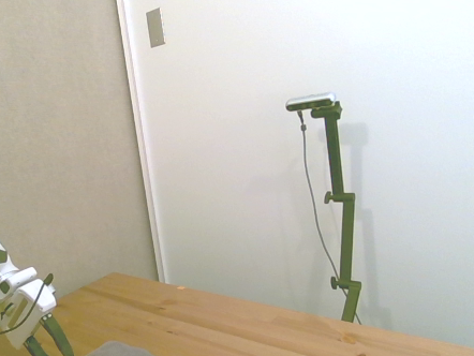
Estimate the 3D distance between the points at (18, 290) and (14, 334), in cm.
14.1
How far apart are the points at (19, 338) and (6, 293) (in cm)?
12.1
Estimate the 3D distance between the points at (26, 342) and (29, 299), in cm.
13.5
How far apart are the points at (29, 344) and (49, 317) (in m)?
0.108
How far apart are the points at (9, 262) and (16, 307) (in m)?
0.100
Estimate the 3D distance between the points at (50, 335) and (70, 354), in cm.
5.4
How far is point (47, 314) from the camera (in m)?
0.855
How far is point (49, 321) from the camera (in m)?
0.853
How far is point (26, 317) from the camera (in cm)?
86.8
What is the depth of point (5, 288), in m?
0.850
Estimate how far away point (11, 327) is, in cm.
92.0
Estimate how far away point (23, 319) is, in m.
0.878
